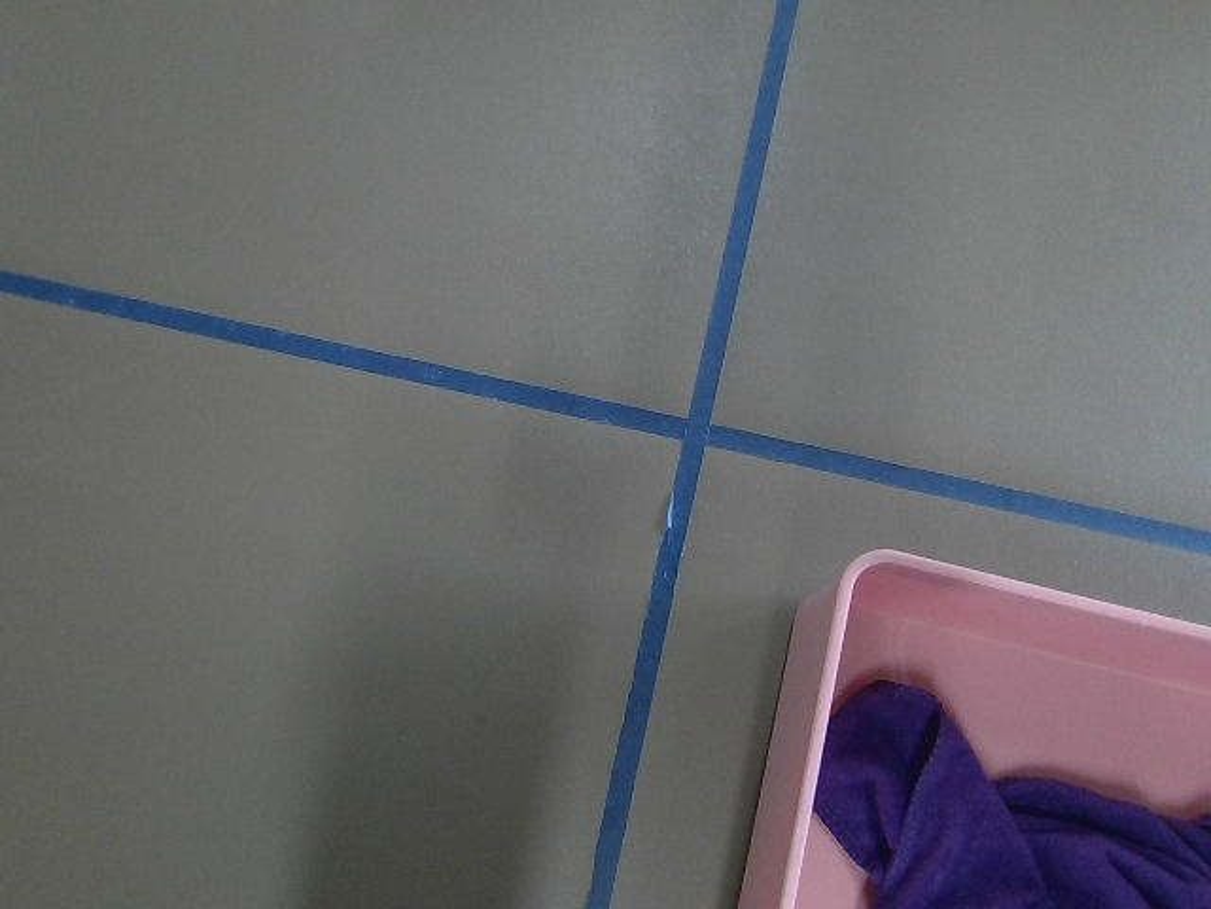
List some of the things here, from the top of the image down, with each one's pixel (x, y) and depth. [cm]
- pink plastic bin: [1111, 699]; 36.1 cm
- purple cloth: [903, 790]; 34.1 cm

